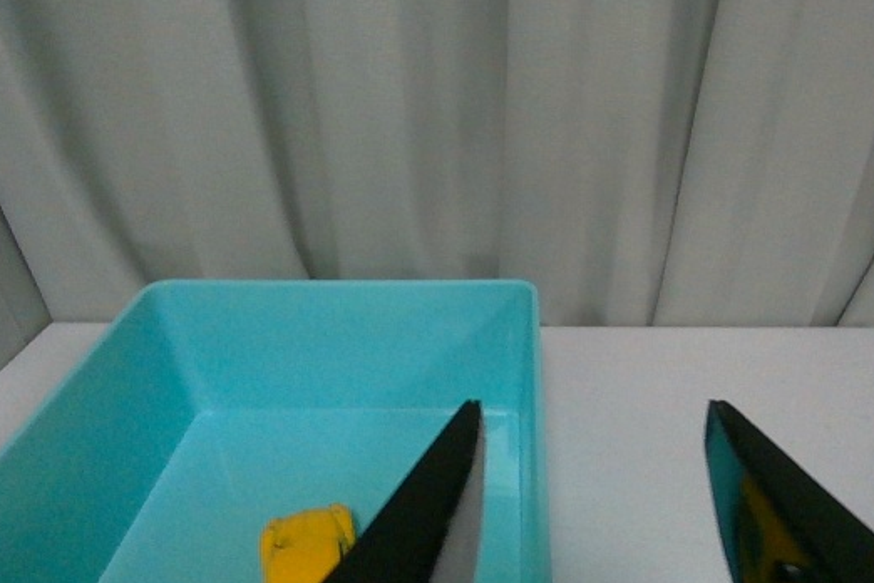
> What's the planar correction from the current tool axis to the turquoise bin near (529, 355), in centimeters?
0.5 centimeters to the left, 15.9 centimeters down
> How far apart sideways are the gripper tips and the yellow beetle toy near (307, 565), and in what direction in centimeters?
11.1 centimeters to the left
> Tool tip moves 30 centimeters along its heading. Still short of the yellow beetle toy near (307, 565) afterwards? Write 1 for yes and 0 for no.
0
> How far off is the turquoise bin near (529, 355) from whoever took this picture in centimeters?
36.9 centimeters
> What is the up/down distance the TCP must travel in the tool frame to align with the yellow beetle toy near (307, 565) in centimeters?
21.2 centimeters down
